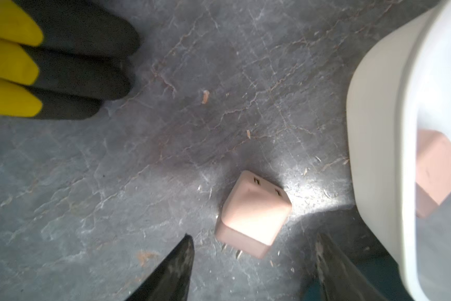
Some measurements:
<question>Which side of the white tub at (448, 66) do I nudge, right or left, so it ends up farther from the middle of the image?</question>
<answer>left</answer>
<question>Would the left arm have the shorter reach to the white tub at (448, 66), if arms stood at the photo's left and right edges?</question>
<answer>no</answer>
